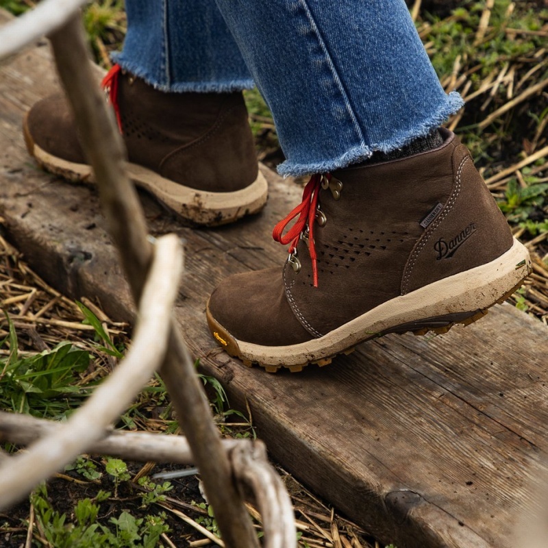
camera range to the frayed jean hem at (382, 146) (centimeters):
86.9
the tan midsole at (407, 309) z-depth (centimeters):
92.7
camera depth of the brown leather boot at (374, 262) (centimeters):
92.4
distance camera to the spot at pixel (490, 258) (centimeters):
91.6
